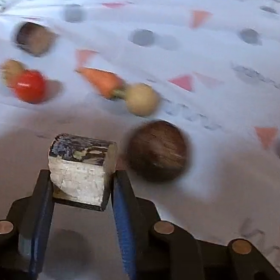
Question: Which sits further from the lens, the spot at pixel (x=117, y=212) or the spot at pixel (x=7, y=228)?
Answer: spot at pixel (x=117, y=212)

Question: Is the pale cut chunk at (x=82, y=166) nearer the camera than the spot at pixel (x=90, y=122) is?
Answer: Yes.

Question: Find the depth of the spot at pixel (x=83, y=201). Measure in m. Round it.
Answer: 0.11

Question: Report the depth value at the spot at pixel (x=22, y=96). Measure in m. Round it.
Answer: 0.20

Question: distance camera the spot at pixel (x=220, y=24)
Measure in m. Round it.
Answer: 0.30

